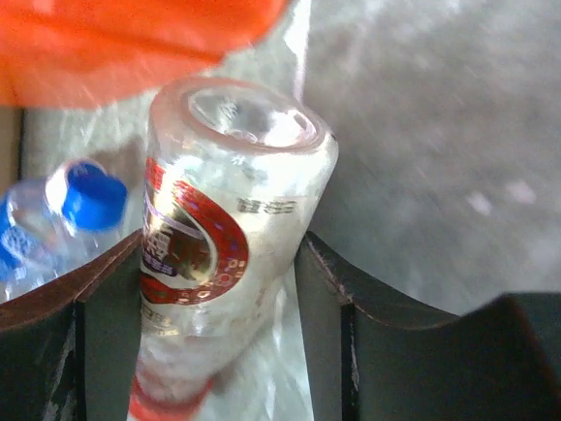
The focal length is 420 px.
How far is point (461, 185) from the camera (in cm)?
12.1
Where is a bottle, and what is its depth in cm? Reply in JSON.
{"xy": [241, 156], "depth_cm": 10.2}
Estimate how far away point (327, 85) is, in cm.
15.5
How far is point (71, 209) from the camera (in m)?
0.204
